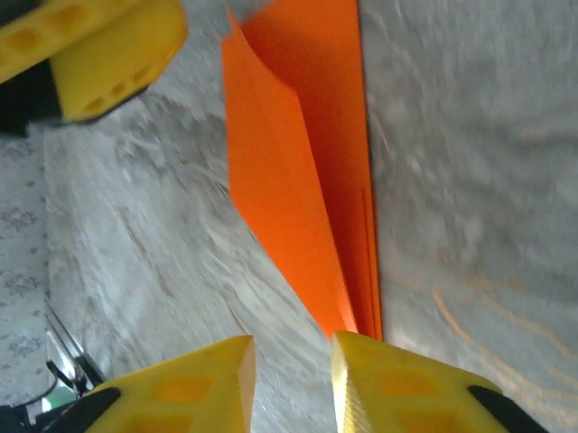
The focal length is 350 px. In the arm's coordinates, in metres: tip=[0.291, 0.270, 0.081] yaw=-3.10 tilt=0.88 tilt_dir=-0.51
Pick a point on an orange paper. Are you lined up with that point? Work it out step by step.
Orange paper: at (302, 194)
Going straight down, the gripper lands at: (409, 302)
Error right in the image ≈ -0.054 m
Error up in the image ≈ 0.044 m
Image right, in the arm's axes = (cos(yaw), sin(yaw)) = (cos(-3.10), sin(-3.10)) = (-0.999, -0.042)
Image up, in the arm's axes = (-sin(yaw), cos(yaw)) = (0.042, -0.999)
Move = error right × image right + error up × image up = -0.054 × (-0.999, -0.042) + 0.044 × (0.042, -0.999) = (0.056, -0.042) m
Target = tip + move = (0.291, 0.270) + (0.056, -0.042) = (0.347, 0.228) m
Length of the move = √(0.056² + (-0.042)²) = 0.070 m
Lined up (within 0.02 m)? 0.070 ≥ 0.02, so no
